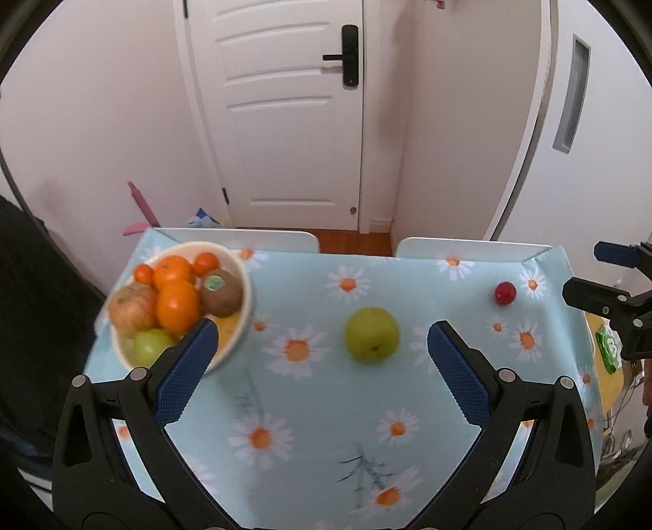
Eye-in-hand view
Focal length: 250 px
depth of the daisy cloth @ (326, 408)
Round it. roughly 20 centimeters
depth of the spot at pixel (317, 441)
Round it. roughly 18 centimeters
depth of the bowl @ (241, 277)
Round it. roughly 28 centimeters
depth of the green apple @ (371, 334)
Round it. roughly 21 centimeters
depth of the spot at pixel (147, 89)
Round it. roughly 64 centimeters
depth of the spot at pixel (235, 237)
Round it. roughly 33 centimeters
